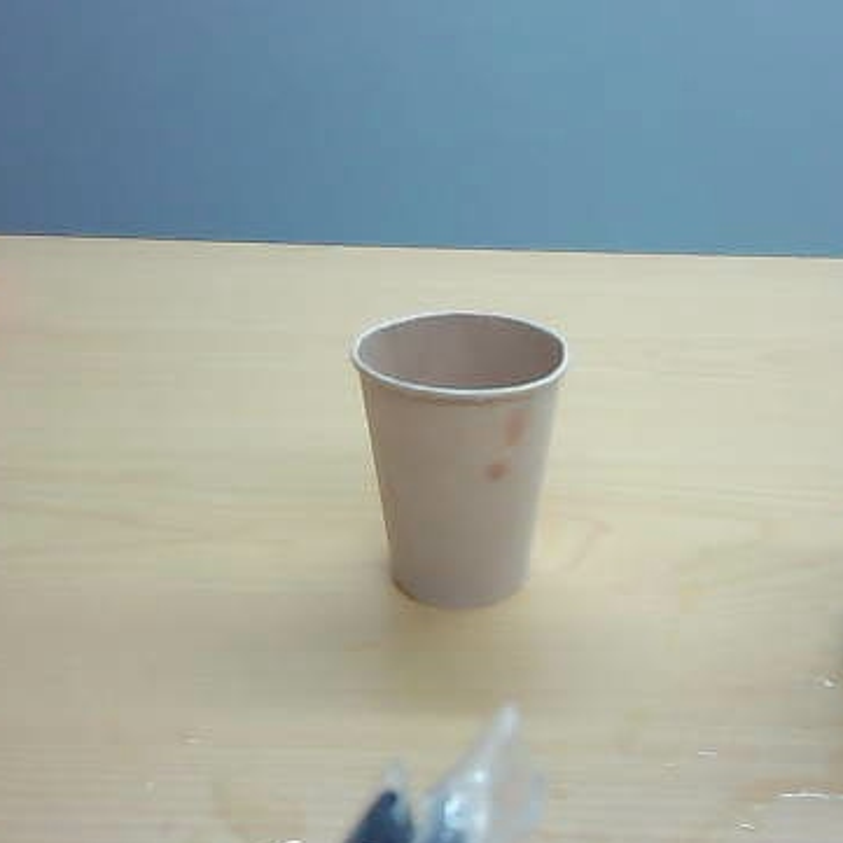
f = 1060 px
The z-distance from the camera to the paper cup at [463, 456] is 356 millimetres.
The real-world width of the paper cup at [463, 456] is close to 60 millimetres.
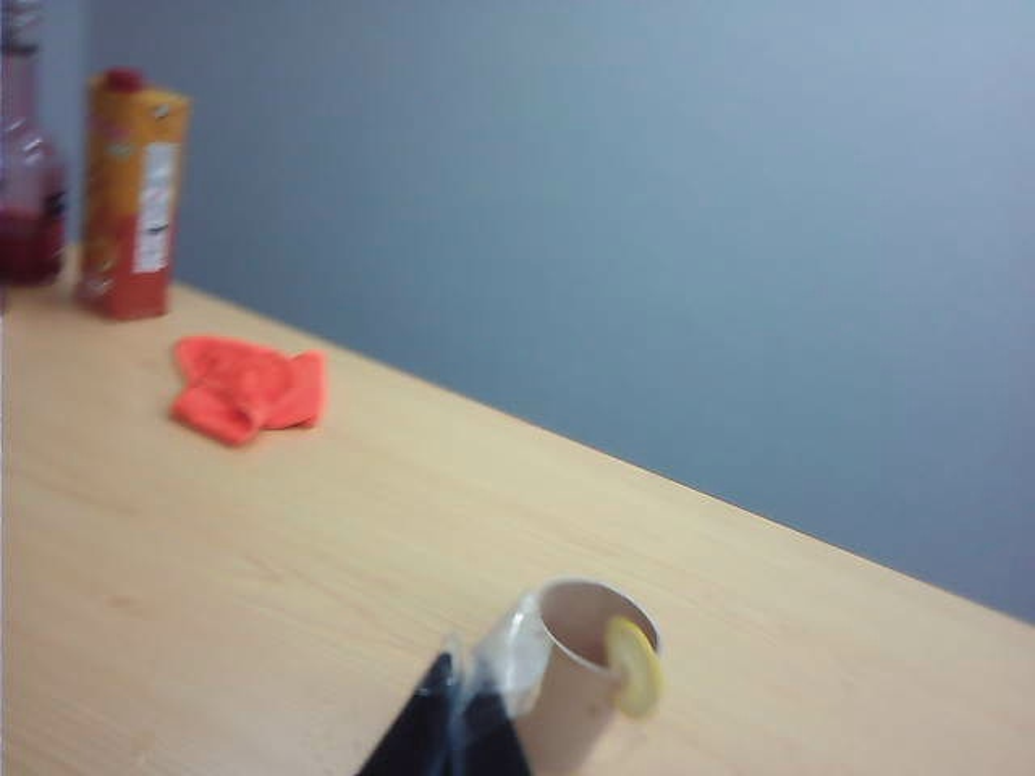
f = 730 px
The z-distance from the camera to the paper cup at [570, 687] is 400 millimetres.
